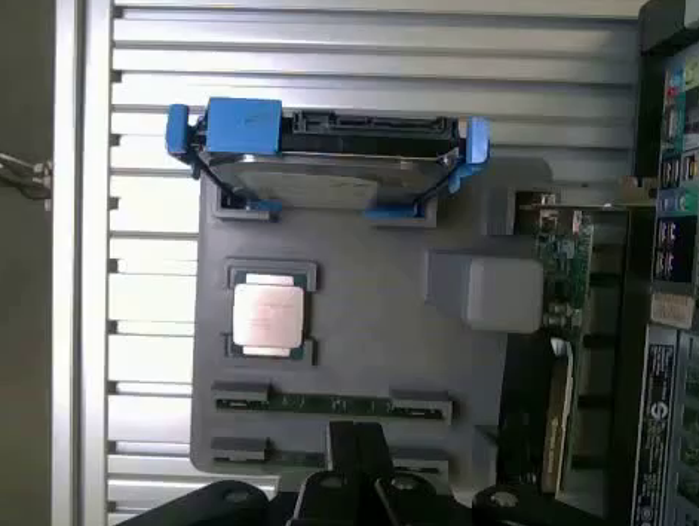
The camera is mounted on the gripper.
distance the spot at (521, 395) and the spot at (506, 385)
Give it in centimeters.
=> 1.6 centimetres.
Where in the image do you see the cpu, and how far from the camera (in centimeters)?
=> (270, 315), 34.8 centimetres
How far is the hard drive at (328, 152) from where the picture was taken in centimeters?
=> 21.5 centimetres.
